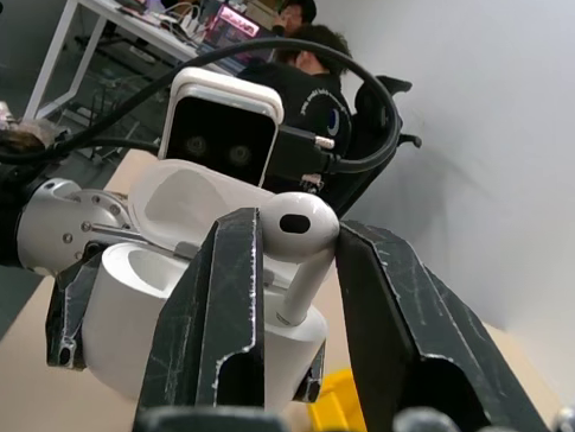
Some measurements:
<question>Please report the distance between the lens and pixel column 140, row 273. [cm]</question>
<answer>Somewhere near 13.1 cm.</answer>
<question>Please report the distance between the lens and the earbud at column 299, row 233. [cm]</question>
<answer>Somewhere near 10.0 cm.</answer>
<question>Please report the distance between the lens and pixel column 177, row 27. [cm]</question>
<answer>Somewhere near 181.6 cm.</answer>
<question>Please report the distance between the lens and pixel column 27, row 341. [cm]</question>
<answer>Somewhere near 32.5 cm.</answer>
<question>Please report the distance between the lens and pixel column 393, row 321. [cm]</question>
<answer>Somewhere near 6.7 cm.</answer>
<question>Please report the distance between the lens and pixel column 256, row 355. [cm]</question>
<answer>Somewhere near 6.0 cm.</answer>
